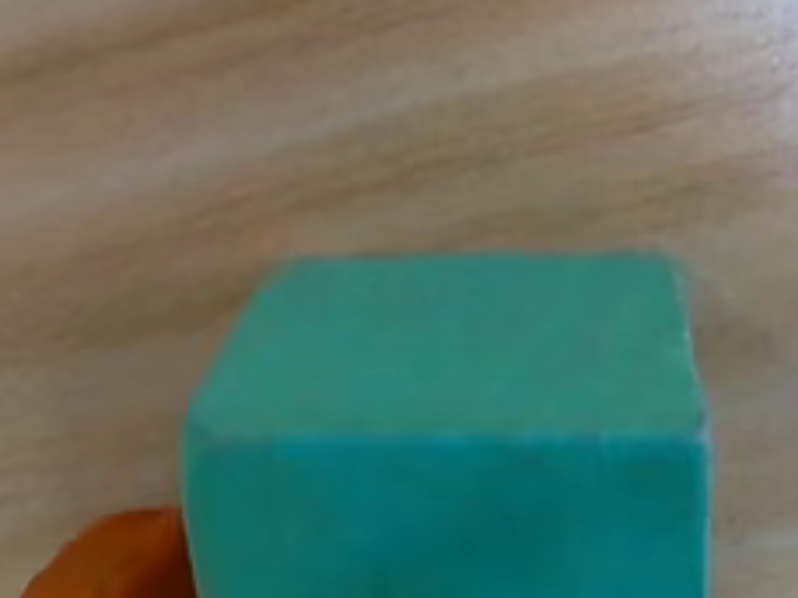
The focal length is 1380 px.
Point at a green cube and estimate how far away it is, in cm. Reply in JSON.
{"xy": [442, 456], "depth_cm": 10.1}
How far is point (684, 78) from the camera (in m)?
0.127
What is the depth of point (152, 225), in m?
0.136
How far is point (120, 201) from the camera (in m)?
0.135
